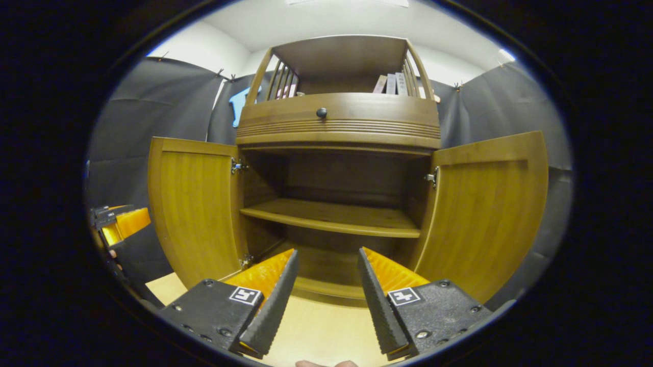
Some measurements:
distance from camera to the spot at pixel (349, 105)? 34.8cm
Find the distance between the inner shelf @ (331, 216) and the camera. 50.6cm
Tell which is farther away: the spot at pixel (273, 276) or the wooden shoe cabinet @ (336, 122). The wooden shoe cabinet @ (336, 122)
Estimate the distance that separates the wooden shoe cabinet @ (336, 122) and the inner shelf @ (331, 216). 31.6cm
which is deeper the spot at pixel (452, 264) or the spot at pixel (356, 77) The spot at pixel (356, 77)
